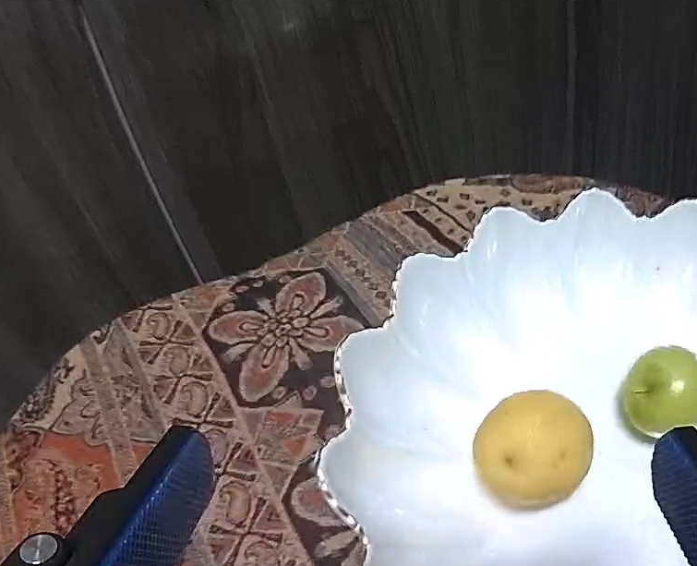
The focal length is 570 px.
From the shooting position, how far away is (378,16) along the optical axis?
43.7cm

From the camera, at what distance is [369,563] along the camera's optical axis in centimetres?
20.5

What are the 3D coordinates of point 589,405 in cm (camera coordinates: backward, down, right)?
(-28.6, 6.8, 13.0)

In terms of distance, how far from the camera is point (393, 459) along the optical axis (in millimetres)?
263

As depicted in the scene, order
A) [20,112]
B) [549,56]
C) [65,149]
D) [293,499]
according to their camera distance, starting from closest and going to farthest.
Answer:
[293,499]
[20,112]
[65,149]
[549,56]

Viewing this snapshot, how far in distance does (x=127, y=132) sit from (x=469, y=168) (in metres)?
0.347

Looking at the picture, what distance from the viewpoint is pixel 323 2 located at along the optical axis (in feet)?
1.344

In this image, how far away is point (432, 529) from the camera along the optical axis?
24.8 cm

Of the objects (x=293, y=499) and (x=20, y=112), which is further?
(x=20, y=112)

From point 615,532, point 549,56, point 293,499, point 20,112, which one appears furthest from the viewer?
point 549,56

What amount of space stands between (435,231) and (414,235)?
0.64 inches

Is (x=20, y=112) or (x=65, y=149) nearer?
(x=20, y=112)

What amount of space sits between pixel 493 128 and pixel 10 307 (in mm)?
503

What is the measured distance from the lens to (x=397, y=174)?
546 mm

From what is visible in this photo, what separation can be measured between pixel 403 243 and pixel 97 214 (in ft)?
0.827

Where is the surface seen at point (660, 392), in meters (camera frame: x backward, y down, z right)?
(-0.241, 0.054, 0.149)

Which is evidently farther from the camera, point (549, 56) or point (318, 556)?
point (549, 56)

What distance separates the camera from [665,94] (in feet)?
1.460

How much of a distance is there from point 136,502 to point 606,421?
0.863 ft

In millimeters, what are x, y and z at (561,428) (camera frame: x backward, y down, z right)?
(-233, 65, 93)

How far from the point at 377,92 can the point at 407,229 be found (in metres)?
0.139

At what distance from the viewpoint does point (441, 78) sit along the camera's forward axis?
19.70 inches

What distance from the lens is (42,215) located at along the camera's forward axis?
413 millimetres
